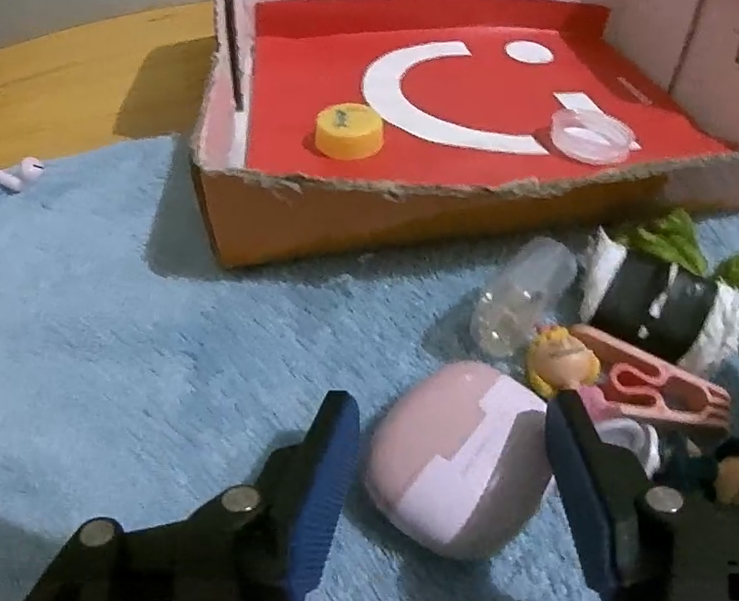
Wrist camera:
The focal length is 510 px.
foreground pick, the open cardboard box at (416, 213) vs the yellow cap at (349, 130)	the open cardboard box
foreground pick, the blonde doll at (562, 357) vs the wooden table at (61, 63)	the blonde doll
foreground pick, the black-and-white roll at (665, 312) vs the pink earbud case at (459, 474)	the pink earbud case
